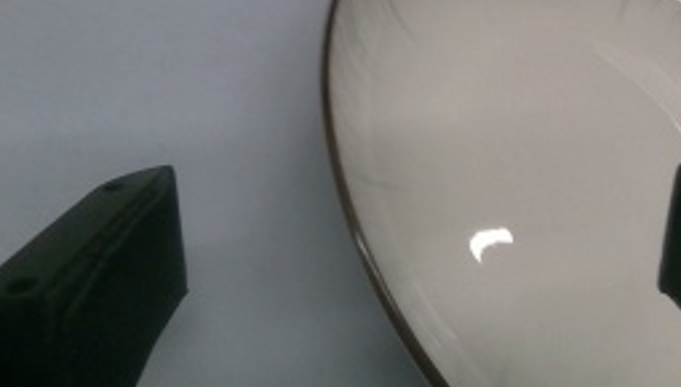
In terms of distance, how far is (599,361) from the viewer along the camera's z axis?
13.5 cm

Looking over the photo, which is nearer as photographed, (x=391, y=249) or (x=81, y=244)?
(x=81, y=244)

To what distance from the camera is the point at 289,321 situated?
122mm

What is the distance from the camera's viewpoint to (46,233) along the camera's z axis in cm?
7.1

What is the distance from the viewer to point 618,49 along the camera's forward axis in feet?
0.599

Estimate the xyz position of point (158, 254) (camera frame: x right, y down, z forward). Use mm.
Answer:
(-26, 9, 84)

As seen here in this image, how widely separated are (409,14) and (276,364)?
9.2 cm

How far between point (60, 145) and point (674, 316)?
0.502 ft

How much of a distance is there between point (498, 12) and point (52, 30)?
118 mm

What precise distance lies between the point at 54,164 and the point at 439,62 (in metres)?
0.095

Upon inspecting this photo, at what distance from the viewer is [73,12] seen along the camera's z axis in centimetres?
13.2

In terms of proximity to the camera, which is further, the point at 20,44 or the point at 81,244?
the point at 20,44

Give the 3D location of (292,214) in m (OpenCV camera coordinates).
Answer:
(-0.011, 0.005, 0.131)

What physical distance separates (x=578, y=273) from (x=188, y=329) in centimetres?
9.4

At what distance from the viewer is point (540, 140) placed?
15.9cm

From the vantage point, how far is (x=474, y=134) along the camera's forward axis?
14.9 cm

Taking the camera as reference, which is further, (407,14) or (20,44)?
(407,14)

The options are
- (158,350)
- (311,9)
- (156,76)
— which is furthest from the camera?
(311,9)

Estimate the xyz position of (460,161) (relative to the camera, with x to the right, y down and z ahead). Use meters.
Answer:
(0.030, -0.008, 0.145)

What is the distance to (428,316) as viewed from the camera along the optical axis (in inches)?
4.88

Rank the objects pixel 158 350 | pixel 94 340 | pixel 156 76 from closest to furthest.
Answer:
pixel 94 340 → pixel 158 350 → pixel 156 76

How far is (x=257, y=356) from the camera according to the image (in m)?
0.117
